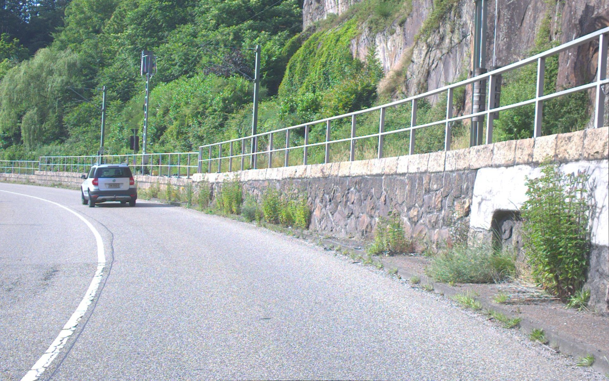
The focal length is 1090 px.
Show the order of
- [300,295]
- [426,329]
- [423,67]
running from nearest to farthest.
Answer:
1. [426,329]
2. [300,295]
3. [423,67]

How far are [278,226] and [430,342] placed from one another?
1707cm

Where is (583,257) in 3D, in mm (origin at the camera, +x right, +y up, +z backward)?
(2795, -702, -10815)

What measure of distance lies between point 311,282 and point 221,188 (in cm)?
2362

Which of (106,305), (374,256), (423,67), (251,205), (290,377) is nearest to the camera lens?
(290,377)

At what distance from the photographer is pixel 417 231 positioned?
59.5ft

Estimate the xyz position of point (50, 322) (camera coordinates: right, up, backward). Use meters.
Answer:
(-2.59, -1.38, -11.19)

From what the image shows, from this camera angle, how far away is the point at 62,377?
808cm

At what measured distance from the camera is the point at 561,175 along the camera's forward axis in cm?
1173

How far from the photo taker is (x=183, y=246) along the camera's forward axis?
70.0 ft

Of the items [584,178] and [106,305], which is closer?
[584,178]

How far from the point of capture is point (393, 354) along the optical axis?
9077mm

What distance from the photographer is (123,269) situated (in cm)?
1693

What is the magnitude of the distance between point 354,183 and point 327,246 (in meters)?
2.15

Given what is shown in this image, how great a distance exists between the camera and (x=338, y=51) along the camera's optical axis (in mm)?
68722

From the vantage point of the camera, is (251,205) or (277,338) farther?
(251,205)

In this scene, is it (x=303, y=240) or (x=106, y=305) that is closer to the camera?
(x=106, y=305)

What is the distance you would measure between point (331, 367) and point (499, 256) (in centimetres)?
549

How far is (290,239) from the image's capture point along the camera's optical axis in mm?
23330

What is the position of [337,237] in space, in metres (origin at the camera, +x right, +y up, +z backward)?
(0.70, -1.01, -21.75)

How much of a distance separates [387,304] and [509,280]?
1778 millimetres

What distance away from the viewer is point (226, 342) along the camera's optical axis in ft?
32.0

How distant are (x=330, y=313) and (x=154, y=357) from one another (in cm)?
303
